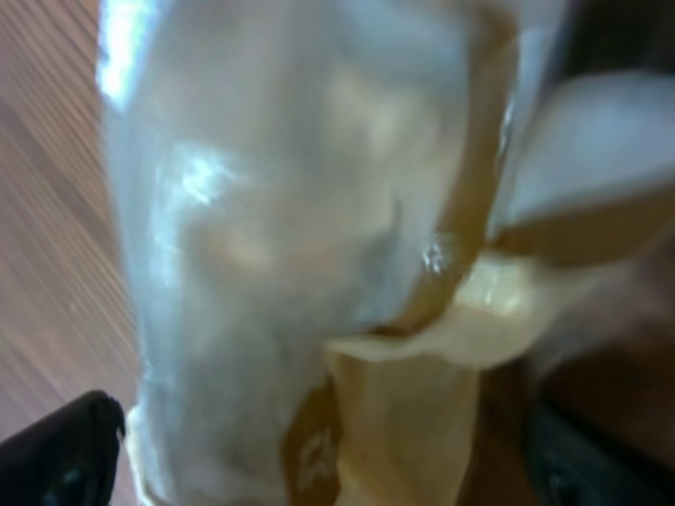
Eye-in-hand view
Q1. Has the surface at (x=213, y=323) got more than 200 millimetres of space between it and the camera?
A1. no

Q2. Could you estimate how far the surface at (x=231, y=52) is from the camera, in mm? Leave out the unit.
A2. 106

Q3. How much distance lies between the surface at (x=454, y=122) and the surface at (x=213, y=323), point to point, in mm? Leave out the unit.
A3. 80

